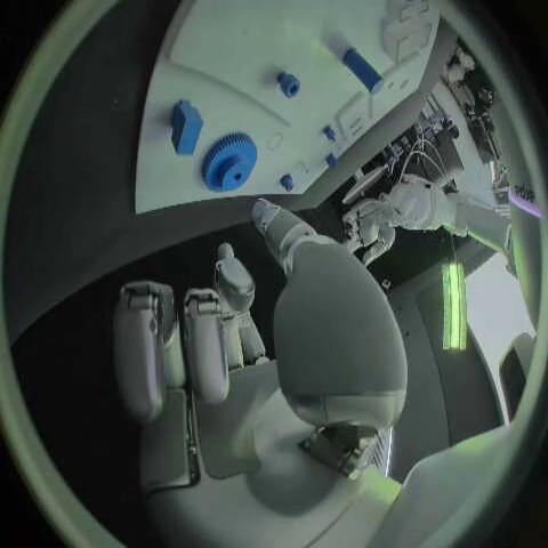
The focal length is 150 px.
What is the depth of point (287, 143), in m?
0.180
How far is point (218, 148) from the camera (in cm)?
11.9
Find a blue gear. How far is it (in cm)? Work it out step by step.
Location: (231, 160)
Edges: (207, 185), (251, 141)
Size in the image = sqrt((251 - 207)**2 + (185 - 141)**2) = 62 px
Real size ~ 5.8 cm
Distance from the camera = focal length * real size / size in the image = 150 * 5.8 / 62 = 14.0 cm
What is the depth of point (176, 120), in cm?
7.2
